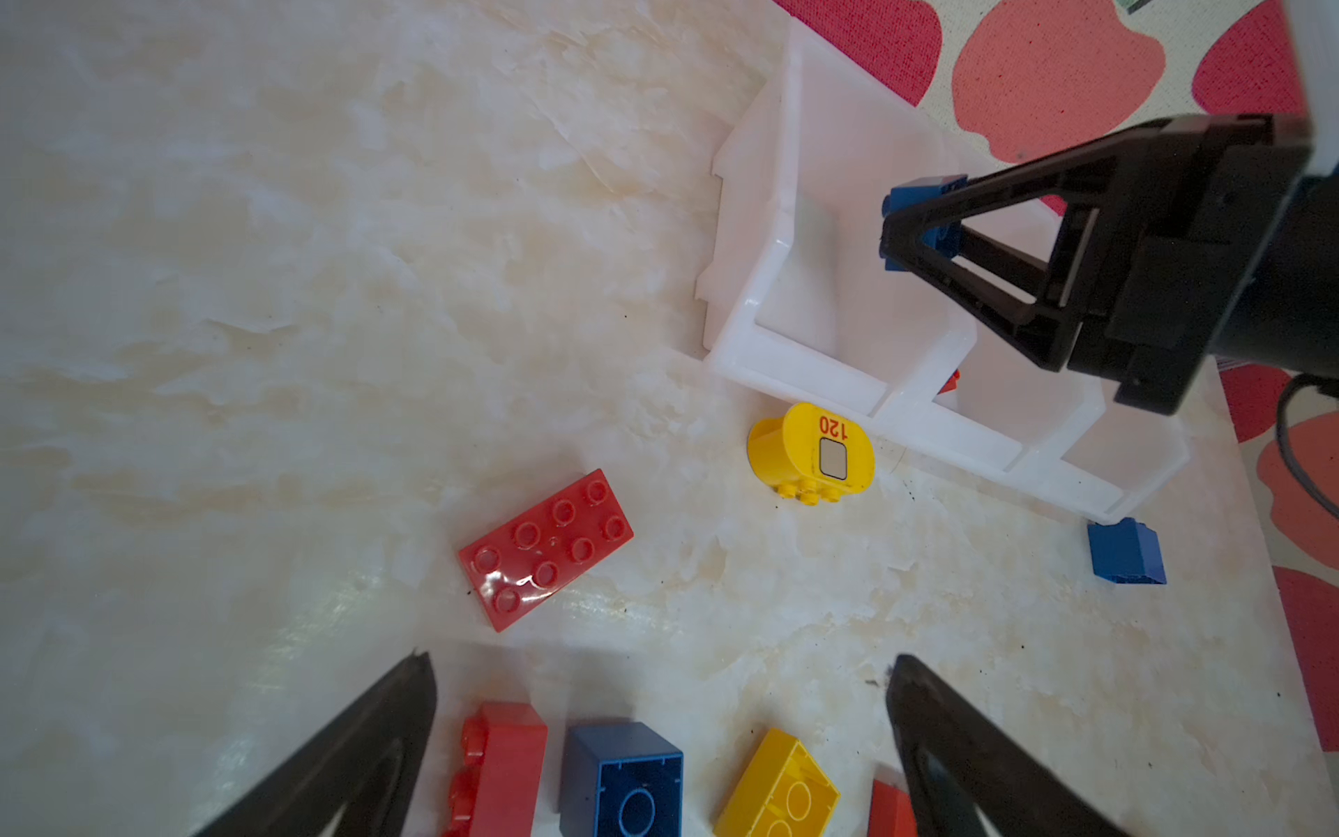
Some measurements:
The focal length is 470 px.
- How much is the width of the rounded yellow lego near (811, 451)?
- Around 6.2 cm
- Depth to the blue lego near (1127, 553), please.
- Around 36.6 cm
